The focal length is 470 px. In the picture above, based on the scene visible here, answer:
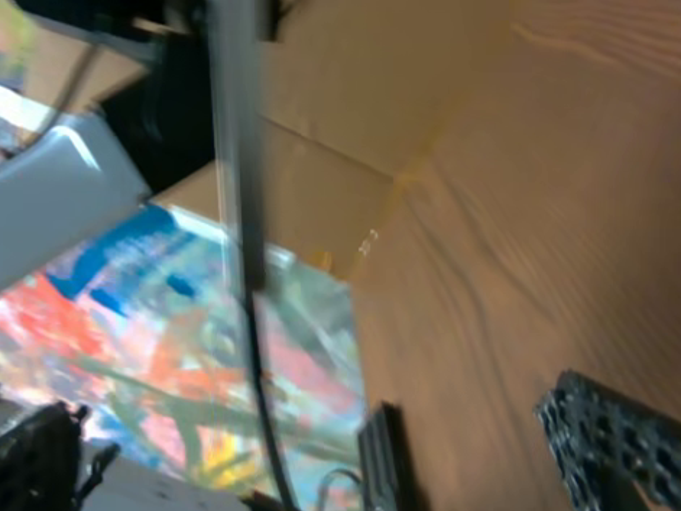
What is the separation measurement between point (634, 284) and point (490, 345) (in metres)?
0.133

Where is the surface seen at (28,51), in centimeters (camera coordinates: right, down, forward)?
(-45.7, -29.9, 64.1)

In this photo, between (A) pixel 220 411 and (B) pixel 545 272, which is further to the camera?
(A) pixel 220 411

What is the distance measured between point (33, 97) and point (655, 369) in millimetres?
809

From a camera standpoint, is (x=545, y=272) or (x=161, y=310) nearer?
(x=545, y=272)

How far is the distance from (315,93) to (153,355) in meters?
0.607

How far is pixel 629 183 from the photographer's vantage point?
1.177 ft

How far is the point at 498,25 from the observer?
664 mm

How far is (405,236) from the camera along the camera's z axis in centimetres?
68.2

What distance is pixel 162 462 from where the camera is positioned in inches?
41.80

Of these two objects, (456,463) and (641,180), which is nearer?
(641,180)

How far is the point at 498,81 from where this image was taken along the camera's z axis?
60.9 centimetres

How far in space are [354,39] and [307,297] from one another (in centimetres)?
45.4

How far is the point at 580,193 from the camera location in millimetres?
400

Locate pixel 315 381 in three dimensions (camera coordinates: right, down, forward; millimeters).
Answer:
(-53, 263, 982)

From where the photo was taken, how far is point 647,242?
32.7cm

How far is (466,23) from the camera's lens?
66.2 centimetres
